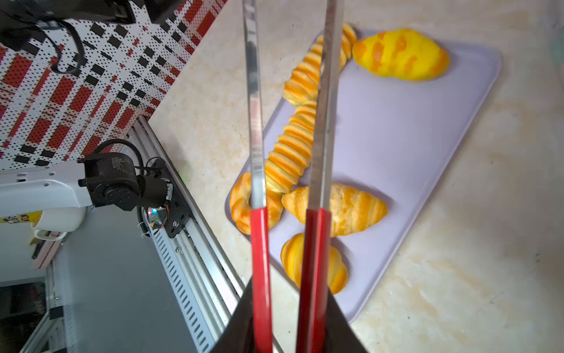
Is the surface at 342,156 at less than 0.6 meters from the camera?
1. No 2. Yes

2. Yes

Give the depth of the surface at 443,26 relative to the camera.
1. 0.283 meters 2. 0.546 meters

1. 0.283 meters

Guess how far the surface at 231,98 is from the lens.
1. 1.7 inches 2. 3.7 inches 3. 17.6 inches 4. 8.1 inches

3. 17.6 inches

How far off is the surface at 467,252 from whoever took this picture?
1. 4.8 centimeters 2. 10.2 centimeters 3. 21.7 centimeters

3. 21.7 centimeters

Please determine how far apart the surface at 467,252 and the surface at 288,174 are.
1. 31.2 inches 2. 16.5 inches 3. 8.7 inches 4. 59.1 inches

3. 8.7 inches

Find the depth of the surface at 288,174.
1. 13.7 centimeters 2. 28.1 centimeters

2. 28.1 centimeters

